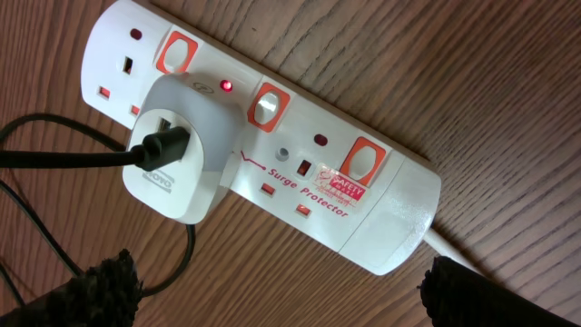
Relative to the camera, is the spot at pixel x=81, y=243 nearer than the spot at pixel x=109, y=176? Reply YES or NO. -> NO
Relative to the camera, is the spot at pixel x=169, y=194 nearer than the spot at pixel x=285, y=259? Reply YES or NO. -> YES
Relative to the camera, is the spot at pixel x=270, y=150 nearer than the spot at pixel x=436, y=252? Reply YES or NO. -> YES
